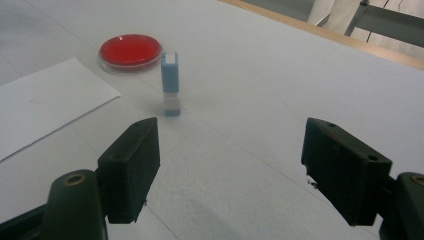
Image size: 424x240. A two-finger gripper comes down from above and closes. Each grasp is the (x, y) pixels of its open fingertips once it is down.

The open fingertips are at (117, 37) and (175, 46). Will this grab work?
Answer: No

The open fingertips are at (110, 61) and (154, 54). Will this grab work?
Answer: No

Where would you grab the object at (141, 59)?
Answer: [[95, 60], [165, 52]]

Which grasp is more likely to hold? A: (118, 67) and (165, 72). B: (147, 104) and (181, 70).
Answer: B

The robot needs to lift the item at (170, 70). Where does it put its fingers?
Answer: [[152, 87], [190, 87]]

